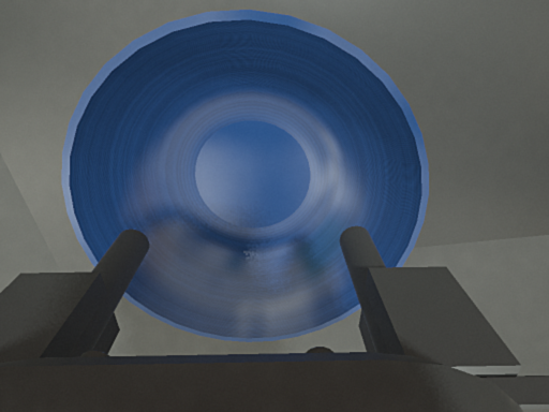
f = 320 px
Between the bowl at (245, 171) and the point at (263, 19), the one closer to the camera is the point at (263, 19).
From the camera's viewpoint, the farther of the point at (80, 188) and the point at (439, 118) is the point at (439, 118).
The distance from the camera to the point at (6, 42) is 16 cm.
The point at (80, 3) appears at a camera distance of 15 cm.
The point at (534, 130) is at a depth of 18 cm.
